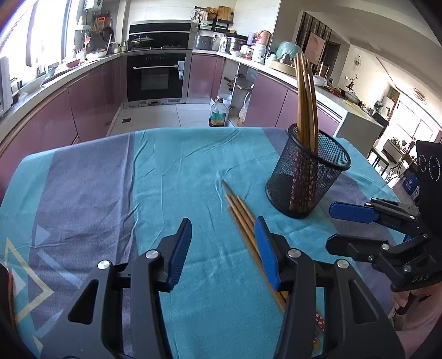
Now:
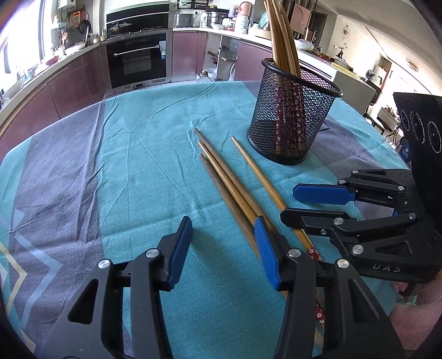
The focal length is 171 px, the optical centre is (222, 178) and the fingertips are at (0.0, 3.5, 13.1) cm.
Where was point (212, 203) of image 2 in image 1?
[237, 251]
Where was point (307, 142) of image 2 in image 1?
[315, 201]
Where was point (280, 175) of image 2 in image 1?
[290, 228]
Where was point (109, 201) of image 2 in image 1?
[147, 241]
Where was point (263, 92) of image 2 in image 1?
[284, 155]
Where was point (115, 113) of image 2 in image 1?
[145, 150]
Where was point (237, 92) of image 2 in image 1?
[258, 140]
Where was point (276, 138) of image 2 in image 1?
[290, 197]
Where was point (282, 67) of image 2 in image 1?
[303, 138]
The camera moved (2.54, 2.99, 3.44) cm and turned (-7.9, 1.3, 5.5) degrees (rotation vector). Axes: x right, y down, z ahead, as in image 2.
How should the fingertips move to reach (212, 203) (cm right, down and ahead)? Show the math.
In image 1: (237, 251)
Lens distortion: small
Without the rotation = (237, 251) rotated by (7.9, -1.3, -5.5) degrees = (238, 223)
Disparity in x = 238 - 212 = 26 px
Pixels from centre = 238 - 222 = 16 px
Depth = (focal length · move right - pixels from centre · move ahead) / disparity = (171 · 2.54 - 16 · 3.44) / 26 = (434.34 - 55.04) / 26 = 379.3 / 26 = 14.6 cm
Right of the camera = (x - centre x) · depth / focal length = (212 - 222) · 14.6 / 171 = -0.9 cm
Down from the camera = (y - centre y) · depth / focal length = (203 - 178) · 14.6 / 171 = 2.1 cm
Offset = (right, down, depth) - fingertips = (-0.9, 2.1, 14.6) - (0.0, 3.5, 13.1) = (-0.9, -1.4, 1.5) cm
Between the fingers? no
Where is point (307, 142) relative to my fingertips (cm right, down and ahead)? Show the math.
In image 1: (315, 201)
Lens distortion: too large to triangulate
Depth ≈ 16.4 cm
Right of the camera ≈ 9.2 cm
Down from the camera ≈ -3.8 cm
Offset = (right, down, depth) - fingertips = (9.2, -3.8, 16.4) - (0.0, 3.5, 13.1) = (9.2, -7.3, 3.3) cm
Between the fingers? no
